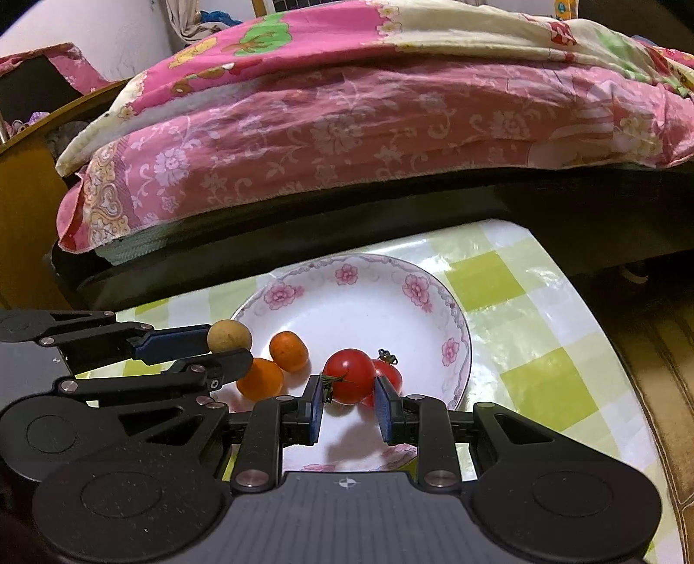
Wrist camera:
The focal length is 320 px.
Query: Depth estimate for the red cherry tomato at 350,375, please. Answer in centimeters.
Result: 13.7 centimeters
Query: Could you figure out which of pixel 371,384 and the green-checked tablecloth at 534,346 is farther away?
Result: the green-checked tablecloth at 534,346
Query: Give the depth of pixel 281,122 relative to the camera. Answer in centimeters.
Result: 24.2 centimeters
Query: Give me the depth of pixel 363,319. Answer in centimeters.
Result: 24.6 centimeters
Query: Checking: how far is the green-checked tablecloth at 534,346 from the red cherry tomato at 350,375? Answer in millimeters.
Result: 148 millimeters
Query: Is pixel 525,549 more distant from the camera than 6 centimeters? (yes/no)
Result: no
